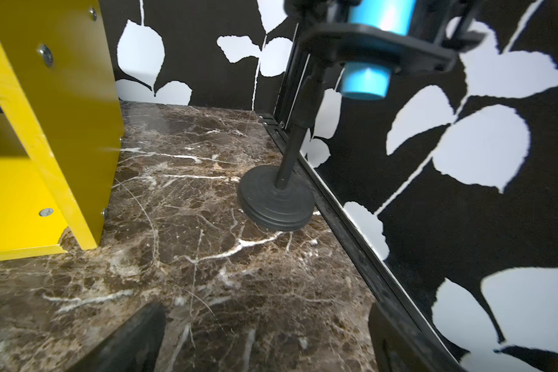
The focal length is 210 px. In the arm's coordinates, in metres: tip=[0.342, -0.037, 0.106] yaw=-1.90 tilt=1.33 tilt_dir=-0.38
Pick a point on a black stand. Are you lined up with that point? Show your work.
Black stand: pixel (274, 201)
Going straight down, the gripper lands at: (237, 366)
Error right in the picture ~ 0.028 m
Error up in the picture ~ 0.153 m
Picture right, in the arm's axes = (cos(yaw), sin(yaw)) = (cos(-1.90), sin(-1.90)) = (-0.323, -0.946)
Picture up, in the arm's axes = (-sin(yaw), cos(yaw)) = (0.946, -0.323)
Move = error right * picture right + error up * picture up = 0.028 * (-0.323, -0.946) + 0.153 * (0.946, -0.323) = (0.136, -0.076) m
New position = tip + move = (0.342, -0.037) + (0.136, -0.076) = (0.478, -0.113) m
Distance to move = sqrt(0.136**2 + (-0.076)**2) = 0.156 m
Lined up (within 0.02 m)? 0.156 >= 0.02, so no
